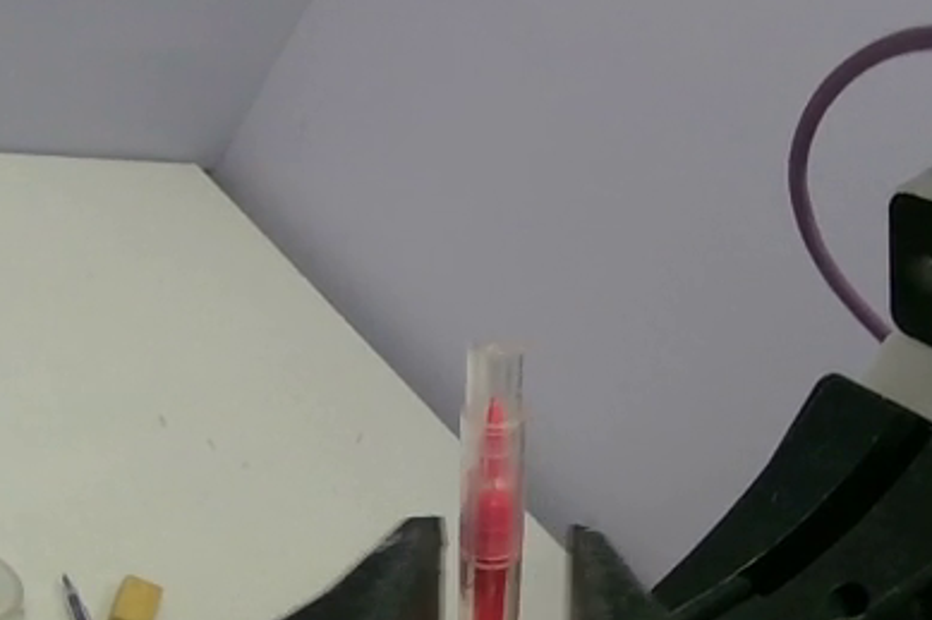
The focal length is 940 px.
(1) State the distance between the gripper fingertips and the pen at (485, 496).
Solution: 1.0cm in a straight line.
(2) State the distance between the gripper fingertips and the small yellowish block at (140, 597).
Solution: 44.9cm in a straight line.
